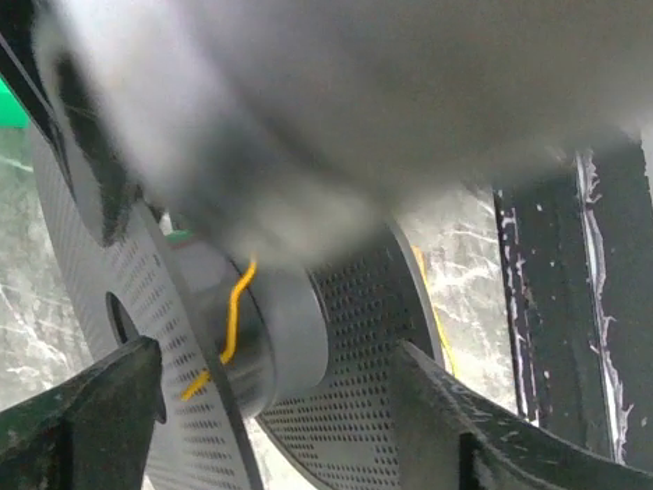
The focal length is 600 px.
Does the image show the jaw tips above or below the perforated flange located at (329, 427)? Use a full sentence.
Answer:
In the image, the jaw tips are above the perforated flange located at (329, 427).
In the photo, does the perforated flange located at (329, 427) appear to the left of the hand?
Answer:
No.
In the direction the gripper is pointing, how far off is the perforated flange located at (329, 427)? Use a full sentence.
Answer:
The forward offset of the perforated flange located at (329, 427) from the gripper's fingertips along the gripper's axis is 0.029 metres.
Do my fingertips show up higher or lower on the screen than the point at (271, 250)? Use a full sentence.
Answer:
In the picture, the fingertips appear lower than the point at (271, 250).
